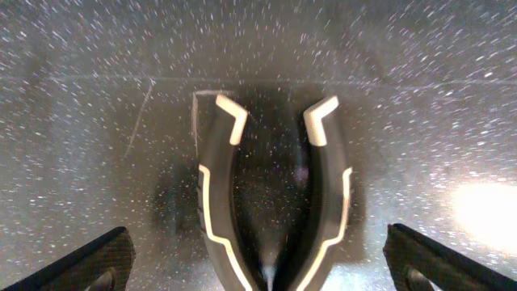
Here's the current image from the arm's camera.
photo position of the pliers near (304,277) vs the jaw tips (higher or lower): lower
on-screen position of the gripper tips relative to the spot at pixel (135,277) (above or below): above
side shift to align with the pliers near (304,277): 0.019 meters to the right
